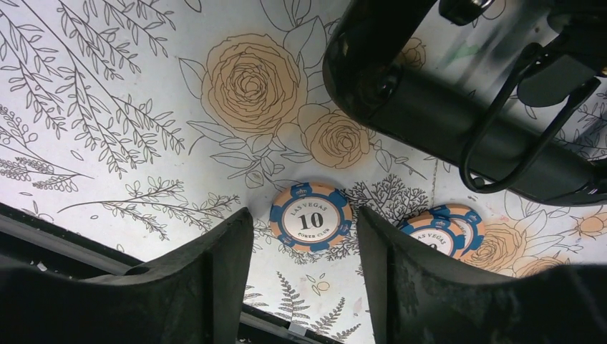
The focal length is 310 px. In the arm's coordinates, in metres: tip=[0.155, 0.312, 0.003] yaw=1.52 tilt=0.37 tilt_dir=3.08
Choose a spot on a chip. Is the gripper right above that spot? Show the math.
Chip: at (311, 213)
Where the gripper would land: (304, 213)
Offset right in the image: about 0.003 m
Offset up in the image: about 0.001 m
Image right, in the arm's axes = (cos(yaw), sin(yaw)) = (cos(1.52), sin(1.52)) = (0.051, 0.999)
Image up, in the arm's axes = (-sin(yaw), cos(yaw)) = (-0.999, 0.051)
Move = offset right * image right + offset up * image up = 0.003 * (0.051, 0.999) + 0.001 * (-0.999, 0.051) = (-0.001, 0.003) m
New position = tip + move = (0.155, 0.312) + (-0.001, 0.003) = (0.154, 0.315) m
Distance to move = sqrt((-0.001)^2 + 0.003^2) = 0.003 m
Lined up (within 0.02 m)? 0.003 < 0.02, so yes
